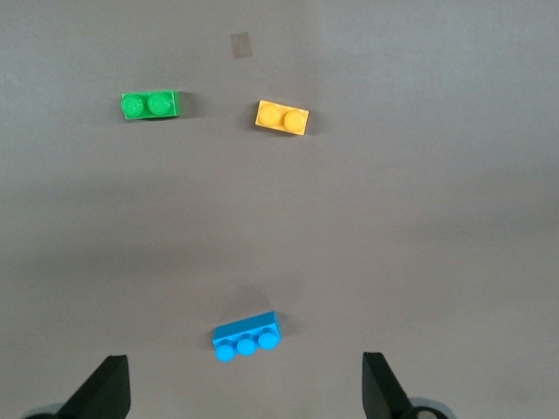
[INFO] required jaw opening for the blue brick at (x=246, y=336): 5.3 cm.
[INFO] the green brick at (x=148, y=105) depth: 46.6 cm.
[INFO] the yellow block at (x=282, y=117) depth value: 49.3 cm.
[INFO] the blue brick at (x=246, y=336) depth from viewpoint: 56.4 cm.
